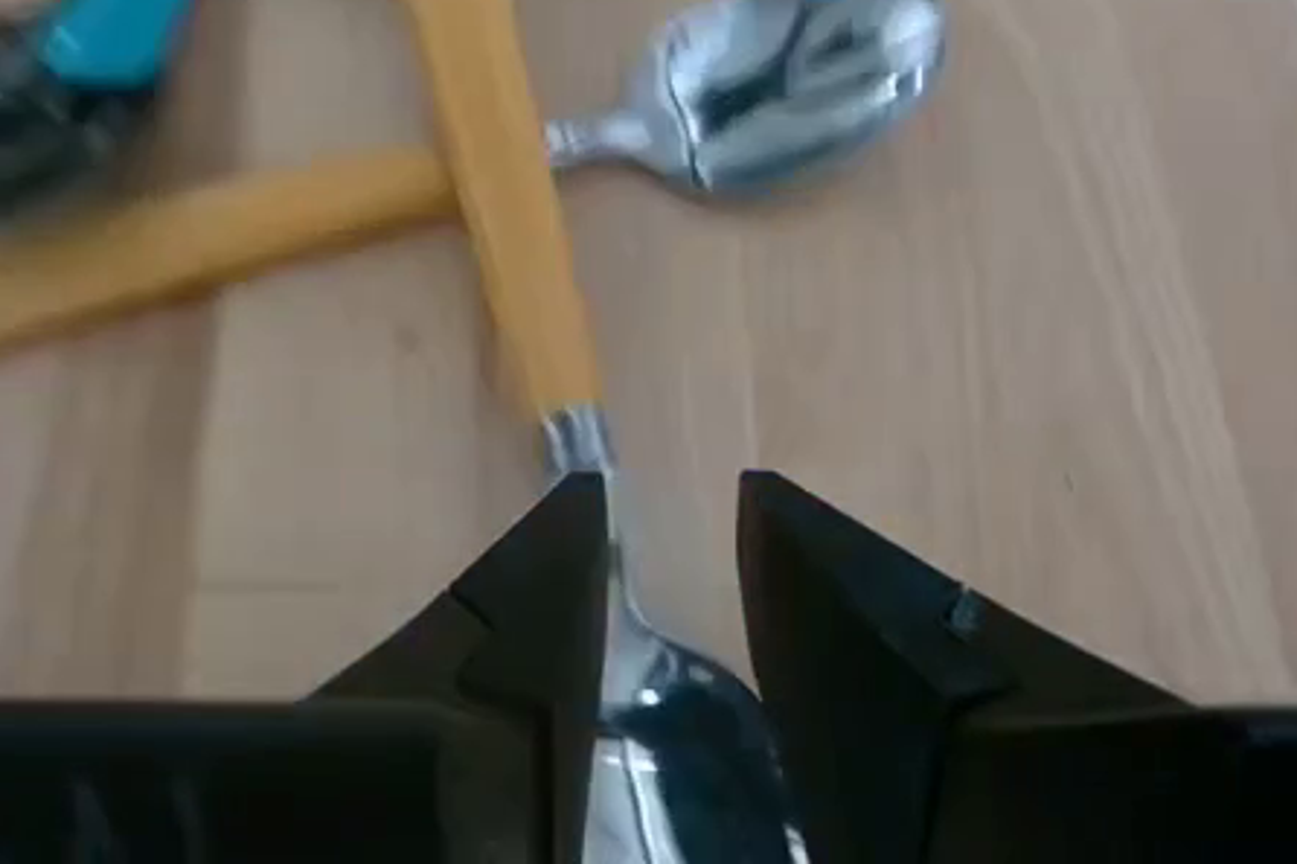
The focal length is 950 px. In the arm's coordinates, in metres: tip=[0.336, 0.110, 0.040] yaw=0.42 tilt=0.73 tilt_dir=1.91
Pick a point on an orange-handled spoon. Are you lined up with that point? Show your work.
Orange-handled spoon: at (501, 196)
Spot straight below the gripper: (618, 564)
Gap right in the image ≈ -0.021 m
Gap up in the image ≈ 0.056 m
Image right, in the arm's axes = (cos(yaw), sin(yaw)) = (cos(0.42), sin(0.42)) = (0.913, 0.408)
Image up, in the arm's axes = (-sin(yaw), cos(yaw)) = (-0.408, 0.913)
Move = gap right · image right + gap up · image up = -0.021 · (0.913, 0.408) + 0.056 · (-0.408, 0.913) = (-0.042, 0.043) m
Target = tip + move = (0.336, 0.110) + (-0.042, 0.043) = (0.294, 0.153) m
Distance to move = √((-0.042)² + 0.043²) = 0.060 m
Lined up (within 0.02 m)? 0.060 ≥ 0.02, so no
